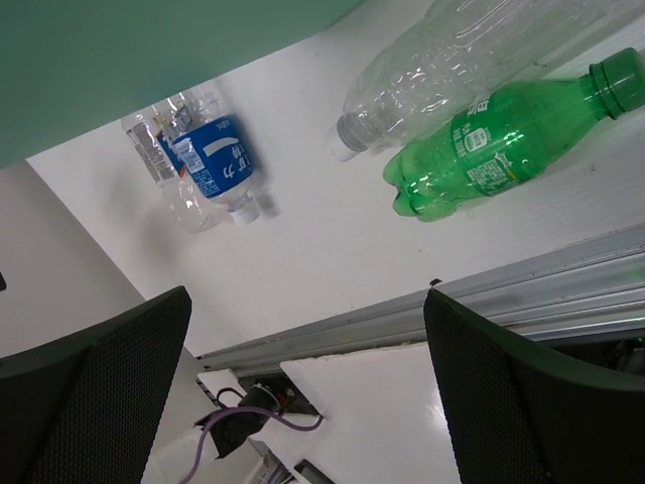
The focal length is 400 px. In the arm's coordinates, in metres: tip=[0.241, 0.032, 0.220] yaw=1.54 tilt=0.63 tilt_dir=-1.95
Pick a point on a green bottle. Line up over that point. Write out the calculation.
Green bottle: at (500, 143)
Where the gripper would land: (450, 147)
Offset right in the image: about 0.029 m
Offset up in the image: about 0.012 m
Image right, in the arm's axes = (cos(yaw), sin(yaw)) = (cos(1.54), sin(1.54)) = (0.031, 1.000)
Image up, in the arm's axes = (-sin(yaw), cos(yaw)) = (-1.000, 0.031)
Move = offset right * image right + offset up * image up = 0.029 * (0.031, 1.000) + 0.012 * (-1.000, 0.031) = (-0.011, 0.029) m
Target = tip + move = (0.241, 0.032) + (-0.011, 0.029) = (0.230, 0.061) m
Length of the move = sqrt((-0.011)^2 + 0.029^2) = 0.031 m
Lined up to begin with (within 0.02 m)? 0.031 >= 0.02, so no
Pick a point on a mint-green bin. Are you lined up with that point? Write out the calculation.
Mint-green bin: at (84, 63)
Where the gripper would land: (450, 147)
Offset right in the image: about -0.069 m
Offset up in the image: about 0.075 m
Image right, in the arm's axes = (cos(yaw), sin(yaw)) = (cos(1.54), sin(1.54)) = (0.031, 1.000)
Image up, in the arm's axes = (-sin(yaw), cos(yaw)) = (-1.000, 0.031)
Move = offset right * image right + offset up * image up = -0.069 * (0.031, 1.000) + 0.075 * (-1.000, 0.031) = (-0.077, -0.067) m
Target = tip + move = (0.241, 0.032) + (-0.077, -0.067) = (0.164, -0.035) m
Length of the move = sqrt((-0.077)^2 + (-0.067)^2) = 0.102 m
Lined up (within 0.02 m)? 0.102 >= 0.02, so no
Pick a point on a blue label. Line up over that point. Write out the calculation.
Blue label: at (212, 151)
Where the gripper would land: (450, 147)
Offset right in the image: about -0.236 m
Offset up in the image: about -0.070 m
Image right, in the arm's axes = (cos(yaw), sin(yaw)) = (cos(1.54), sin(1.54)) = (0.031, 1.000)
Image up, in the arm's axes = (-sin(yaw), cos(yaw)) = (-1.000, 0.031)
Move = offset right * image right + offset up * image up = -0.236 * (0.031, 1.000) + (-0.070) * (-1.000, 0.031) = (0.063, -0.238) m
Target = tip + move = (0.241, 0.032) + (0.063, -0.238) = (0.304, -0.206) m
Length of the move = sqrt(0.063^2 + (-0.238)^2) = 0.246 m
Lined up to begin with (within 0.02 m)? 0.246 >= 0.02, so no
